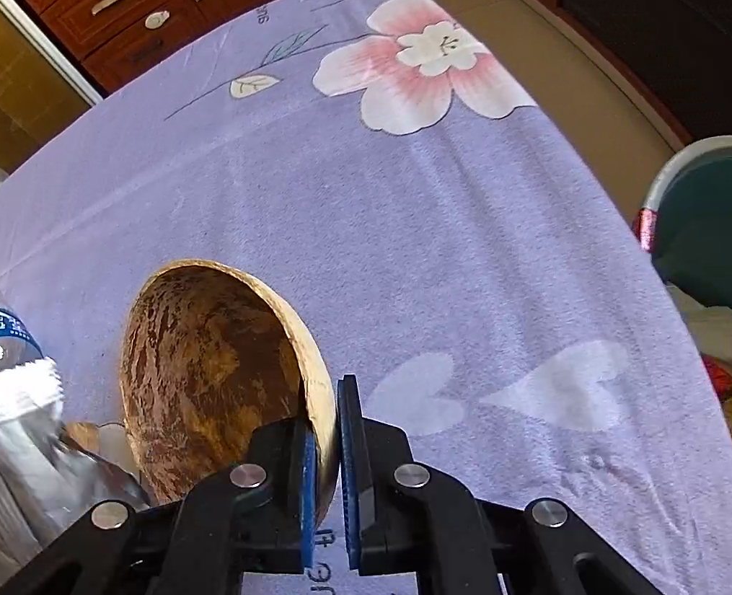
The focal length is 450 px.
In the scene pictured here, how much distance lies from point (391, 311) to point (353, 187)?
7.5 cm

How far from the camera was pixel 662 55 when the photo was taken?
54.9 centimetres

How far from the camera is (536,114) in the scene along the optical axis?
21.4 cm

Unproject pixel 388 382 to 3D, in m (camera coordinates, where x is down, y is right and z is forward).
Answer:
(0.035, 0.009, 0.180)

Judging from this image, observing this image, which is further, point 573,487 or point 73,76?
point 73,76

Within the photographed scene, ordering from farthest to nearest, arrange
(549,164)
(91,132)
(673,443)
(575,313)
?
1. (91,132)
2. (549,164)
3. (575,313)
4. (673,443)

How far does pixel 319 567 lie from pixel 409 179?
18.4 cm

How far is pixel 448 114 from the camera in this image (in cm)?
23.1

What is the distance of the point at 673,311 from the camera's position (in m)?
0.155

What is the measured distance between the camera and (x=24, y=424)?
0.284 ft

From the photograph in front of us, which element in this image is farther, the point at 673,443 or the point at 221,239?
the point at 221,239

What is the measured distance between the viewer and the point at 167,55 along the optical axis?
3.716 ft

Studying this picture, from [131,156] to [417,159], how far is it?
23.6 centimetres

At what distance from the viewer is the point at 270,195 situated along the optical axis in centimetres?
24.3

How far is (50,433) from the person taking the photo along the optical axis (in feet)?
0.297

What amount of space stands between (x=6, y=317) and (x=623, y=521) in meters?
0.345

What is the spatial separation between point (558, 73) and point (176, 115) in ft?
2.803

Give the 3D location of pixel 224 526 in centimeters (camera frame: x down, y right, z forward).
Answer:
(3.8, -2.2, 6.4)

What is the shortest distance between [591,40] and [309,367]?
3.234 ft

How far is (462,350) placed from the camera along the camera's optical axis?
0.579ft

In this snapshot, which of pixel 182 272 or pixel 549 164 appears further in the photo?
pixel 549 164

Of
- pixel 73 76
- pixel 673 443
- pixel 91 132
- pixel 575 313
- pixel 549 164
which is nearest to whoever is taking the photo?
pixel 673 443

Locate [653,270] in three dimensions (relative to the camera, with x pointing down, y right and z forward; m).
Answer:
(-0.010, 0.126, 0.165)
